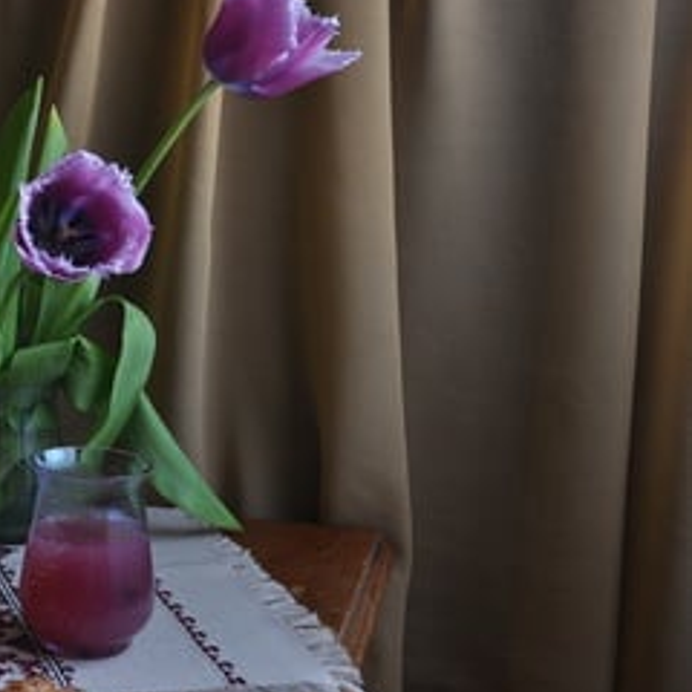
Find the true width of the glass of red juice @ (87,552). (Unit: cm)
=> About 7.2 centimetres
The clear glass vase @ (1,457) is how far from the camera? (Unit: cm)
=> About 148.3 centimetres
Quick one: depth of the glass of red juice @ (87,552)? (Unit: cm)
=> About 129.1 centimetres
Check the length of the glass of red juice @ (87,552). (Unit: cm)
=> About 12.0 centimetres
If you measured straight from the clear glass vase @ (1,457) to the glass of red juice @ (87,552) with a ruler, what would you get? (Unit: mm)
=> About 203 millimetres
